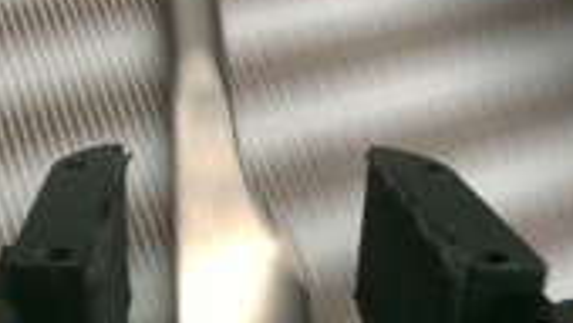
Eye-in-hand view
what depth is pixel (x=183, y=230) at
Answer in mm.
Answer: Looks like 104 mm.
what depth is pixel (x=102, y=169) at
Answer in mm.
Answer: Looks like 93 mm.
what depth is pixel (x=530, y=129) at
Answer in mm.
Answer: Looks like 148 mm.
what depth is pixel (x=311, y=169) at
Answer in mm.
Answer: Looks like 131 mm.
